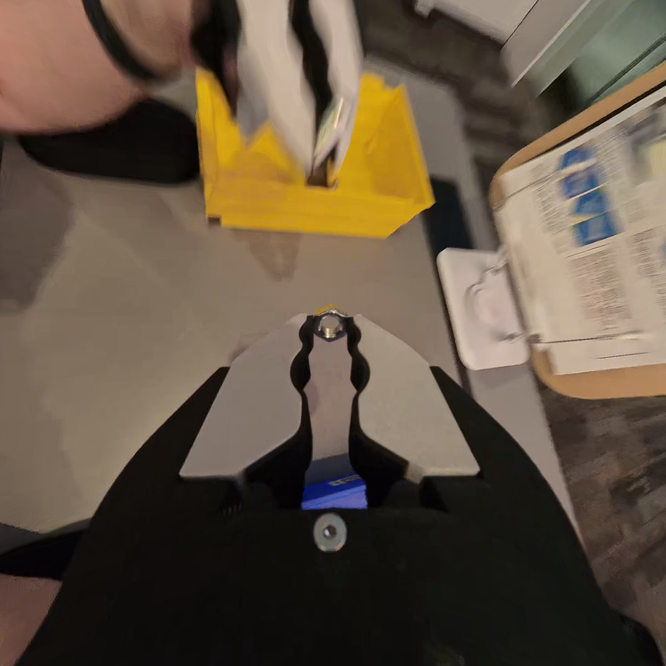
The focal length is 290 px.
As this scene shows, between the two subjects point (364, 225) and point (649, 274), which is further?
point (364, 225)

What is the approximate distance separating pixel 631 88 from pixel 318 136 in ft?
1.382

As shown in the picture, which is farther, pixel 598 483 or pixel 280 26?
pixel 598 483

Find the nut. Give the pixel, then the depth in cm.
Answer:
(328, 327), 14.1 cm

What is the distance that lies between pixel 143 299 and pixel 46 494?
20.3 centimetres

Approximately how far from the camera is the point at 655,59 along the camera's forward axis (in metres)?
2.245

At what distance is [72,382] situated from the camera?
11.35 inches

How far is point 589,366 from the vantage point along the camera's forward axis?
32.2 centimetres

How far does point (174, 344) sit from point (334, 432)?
8.75 inches

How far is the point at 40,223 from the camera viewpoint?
1.029 ft

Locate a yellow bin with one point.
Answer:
(325,210)

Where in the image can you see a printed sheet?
(598, 250)

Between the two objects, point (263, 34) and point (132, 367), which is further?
point (132, 367)

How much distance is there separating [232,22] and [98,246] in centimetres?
30.6

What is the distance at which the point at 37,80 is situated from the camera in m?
0.260

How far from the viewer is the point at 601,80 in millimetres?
2777

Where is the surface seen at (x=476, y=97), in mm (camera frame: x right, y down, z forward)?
(1108, -1821, 2195)

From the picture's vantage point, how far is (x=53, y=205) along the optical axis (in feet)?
1.058

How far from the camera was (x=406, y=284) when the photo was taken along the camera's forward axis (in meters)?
0.481

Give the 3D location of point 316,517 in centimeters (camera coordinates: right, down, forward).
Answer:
(-0.3, 3.3, 5.2)

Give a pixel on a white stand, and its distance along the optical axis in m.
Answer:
[480,309], 0.515 m
